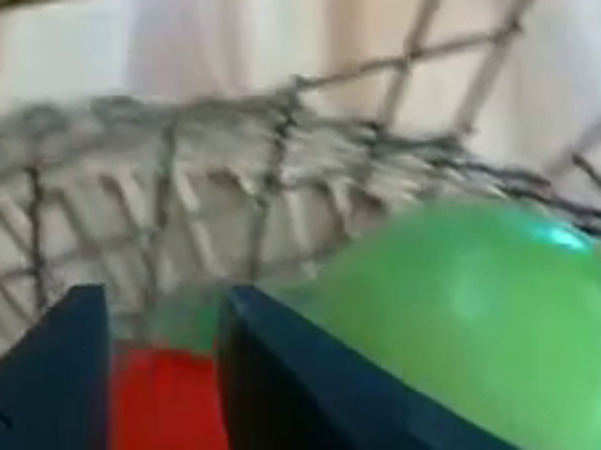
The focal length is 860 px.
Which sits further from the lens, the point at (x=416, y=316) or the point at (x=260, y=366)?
Measured from the camera, the farther of the point at (x=260, y=366) and the point at (x=416, y=316) is the point at (x=416, y=316).
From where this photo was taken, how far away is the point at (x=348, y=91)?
From the lens, the point at (x=348, y=91) is about 31.0 cm away.
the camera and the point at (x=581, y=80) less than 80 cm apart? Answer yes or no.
Yes
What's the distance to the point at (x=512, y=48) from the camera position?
In camera coordinates, the point at (x=512, y=48) has a depth of 34.8 cm.
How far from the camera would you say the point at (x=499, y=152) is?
The point at (x=499, y=152) appears at a camera distance of 31.4 cm.
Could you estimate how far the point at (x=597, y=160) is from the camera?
The distance between the lens and the point at (x=597, y=160) is 32.5 cm.
